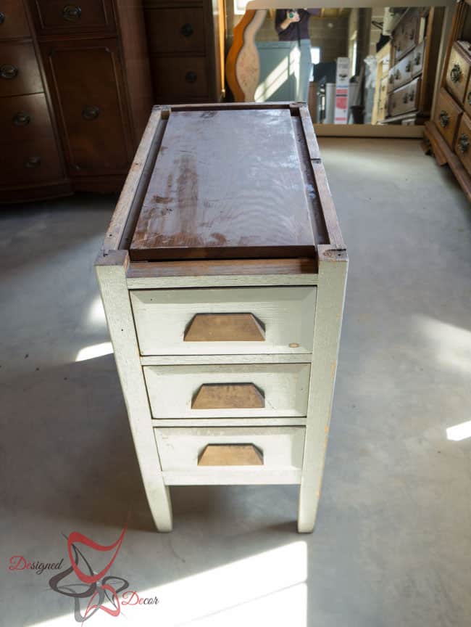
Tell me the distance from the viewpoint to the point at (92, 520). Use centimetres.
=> 189.1 cm
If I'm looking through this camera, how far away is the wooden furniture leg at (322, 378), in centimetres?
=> 154.8 cm
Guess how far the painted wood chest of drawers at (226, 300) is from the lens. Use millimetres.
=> 1454 mm
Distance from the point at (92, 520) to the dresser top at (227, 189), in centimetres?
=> 80.8 cm
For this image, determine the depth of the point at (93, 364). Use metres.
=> 2.375 m
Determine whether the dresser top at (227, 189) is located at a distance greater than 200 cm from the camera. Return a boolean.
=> False
